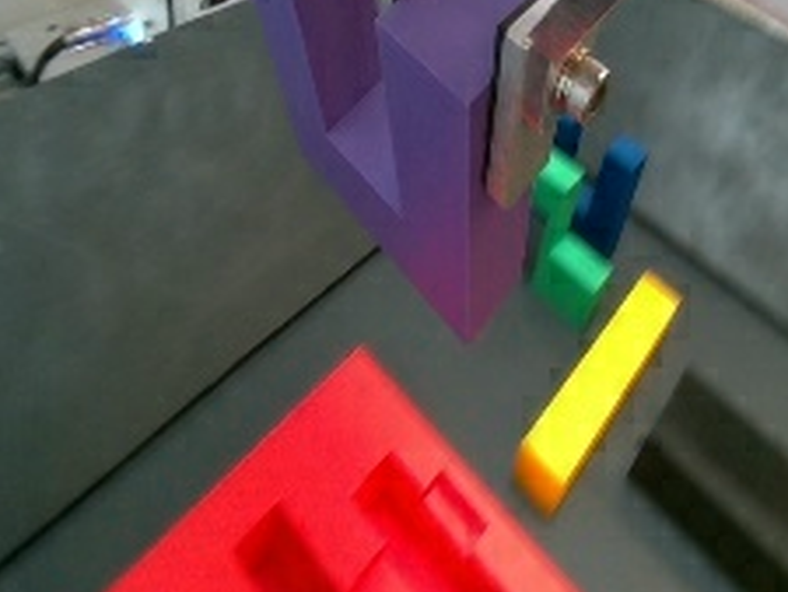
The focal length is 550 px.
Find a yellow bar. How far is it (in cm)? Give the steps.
Location: (569, 429)
Edge pixels: (528, 493), (660, 282)
Size in the image = sqrt((660 - 528)^2 + (493 - 282)^2) = 249 px
True size: about 20.3 cm
Distance from the camera = focal length * true size / size in the image = 550 * 20.3 / 249 = 44.8 cm
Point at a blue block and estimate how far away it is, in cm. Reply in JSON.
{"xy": [600, 215], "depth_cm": 54.7}
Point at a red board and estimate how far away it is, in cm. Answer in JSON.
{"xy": [351, 541], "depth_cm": 33.4}
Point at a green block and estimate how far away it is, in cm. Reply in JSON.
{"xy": [572, 274], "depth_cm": 50.1}
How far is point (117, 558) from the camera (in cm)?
36.4
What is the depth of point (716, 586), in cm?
39.6
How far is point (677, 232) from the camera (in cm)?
60.0
